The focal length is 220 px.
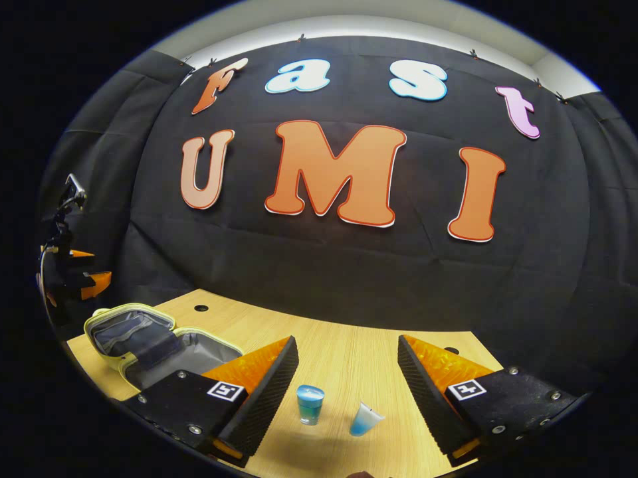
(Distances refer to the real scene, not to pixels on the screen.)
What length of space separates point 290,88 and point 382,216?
586 mm

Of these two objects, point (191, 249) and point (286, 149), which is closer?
point (286, 149)

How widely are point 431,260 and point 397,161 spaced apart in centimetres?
31.6

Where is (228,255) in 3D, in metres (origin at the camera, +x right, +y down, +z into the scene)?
(-0.312, 0.060, 0.684)

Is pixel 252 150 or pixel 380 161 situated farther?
pixel 252 150

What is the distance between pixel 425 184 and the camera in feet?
1.612

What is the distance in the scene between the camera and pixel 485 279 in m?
0.483

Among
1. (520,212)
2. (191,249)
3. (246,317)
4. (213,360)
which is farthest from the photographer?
(191,249)

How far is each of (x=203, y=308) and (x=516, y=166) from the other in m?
1.169

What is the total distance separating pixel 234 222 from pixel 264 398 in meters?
0.642

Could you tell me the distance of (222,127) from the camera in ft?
2.026

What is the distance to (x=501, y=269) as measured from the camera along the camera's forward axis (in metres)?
0.463

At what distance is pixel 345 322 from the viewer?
0.637 metres

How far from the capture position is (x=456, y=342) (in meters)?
0.495

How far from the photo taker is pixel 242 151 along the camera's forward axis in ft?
1.988

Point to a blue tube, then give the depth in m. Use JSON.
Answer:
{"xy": [310, 403], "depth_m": 0.217}

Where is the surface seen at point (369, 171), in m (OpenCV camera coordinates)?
(0.125, -0.199, 0.516)

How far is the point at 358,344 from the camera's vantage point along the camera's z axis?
1.759 feet
